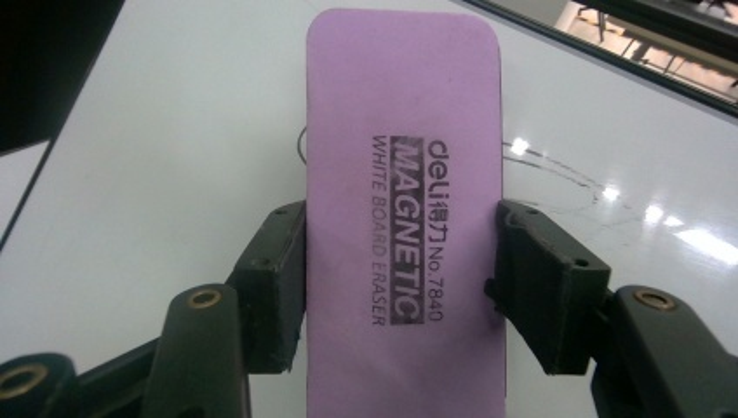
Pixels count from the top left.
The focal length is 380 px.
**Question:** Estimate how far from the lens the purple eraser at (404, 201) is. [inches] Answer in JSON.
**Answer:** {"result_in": 3.6}

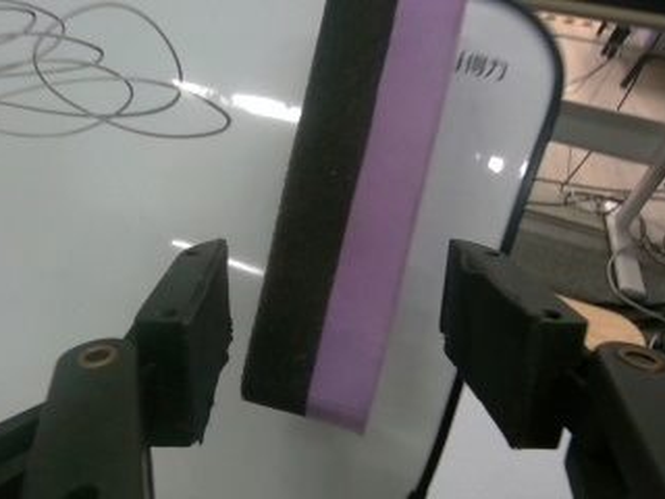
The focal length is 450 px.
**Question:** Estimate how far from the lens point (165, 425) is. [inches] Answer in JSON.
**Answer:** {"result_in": 2.9}

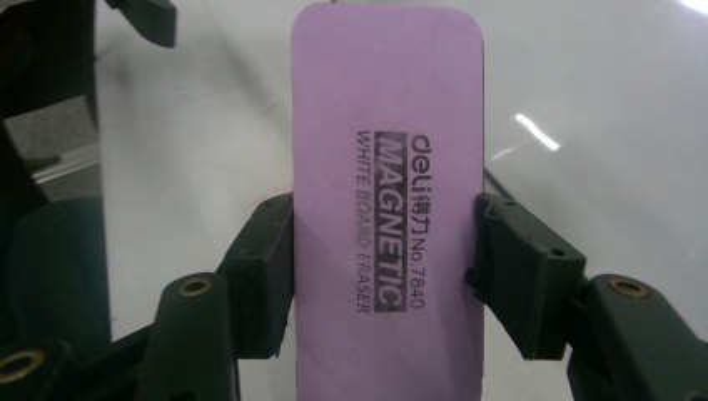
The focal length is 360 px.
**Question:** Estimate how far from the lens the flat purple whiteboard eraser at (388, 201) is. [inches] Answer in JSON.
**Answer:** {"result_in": 3.7}

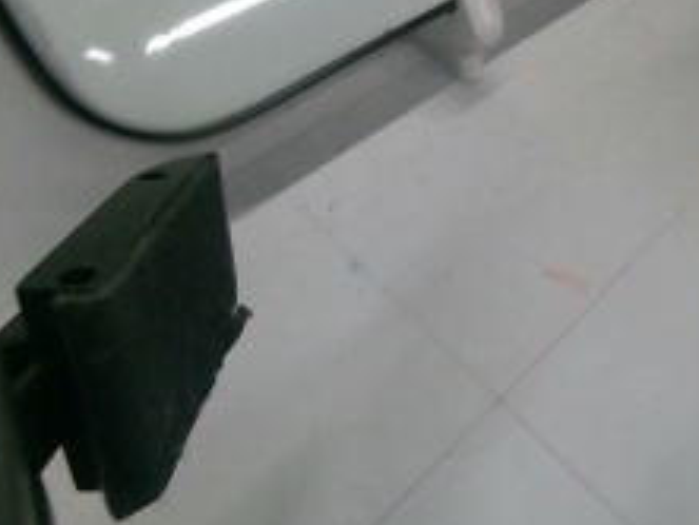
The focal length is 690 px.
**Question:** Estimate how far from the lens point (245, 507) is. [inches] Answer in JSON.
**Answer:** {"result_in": 5.8}

